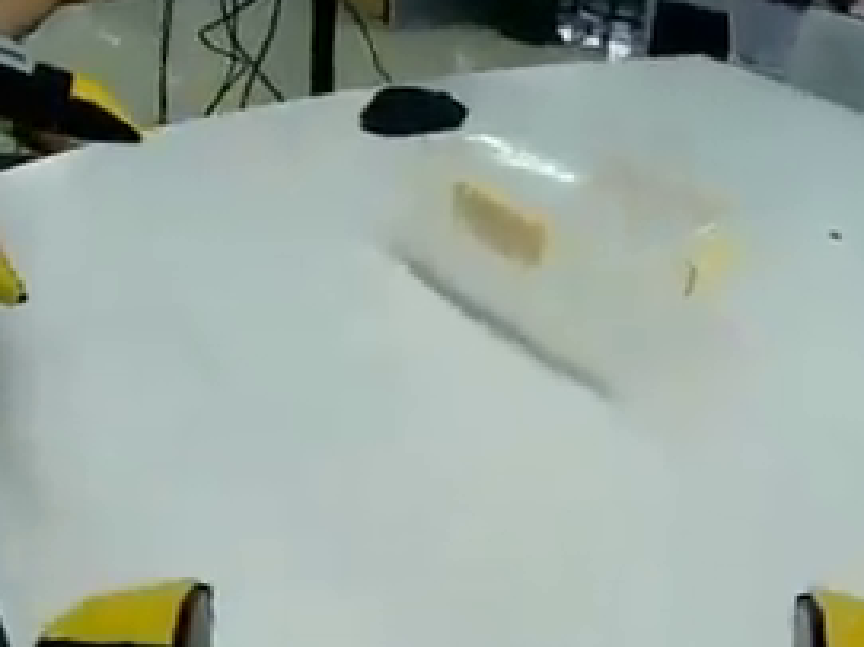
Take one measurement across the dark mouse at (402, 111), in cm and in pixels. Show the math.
True size ≈ 10.1 cm
Opposite edges: (361, 111), (467, 111)
Size in pixels = 467 − 361 = 106 px
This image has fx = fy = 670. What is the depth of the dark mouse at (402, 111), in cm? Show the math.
Depth = focal length × true size / size in pixels = 670 × 10.1 / 106 = 63.8 cm
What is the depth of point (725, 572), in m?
0.228
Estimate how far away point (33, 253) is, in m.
0.372
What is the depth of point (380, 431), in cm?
28.2
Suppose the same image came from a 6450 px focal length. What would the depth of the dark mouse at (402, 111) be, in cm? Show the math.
Depth = focal length × true size / size in pixels = 6450 × 10.1 / 106 = 614.6 cm
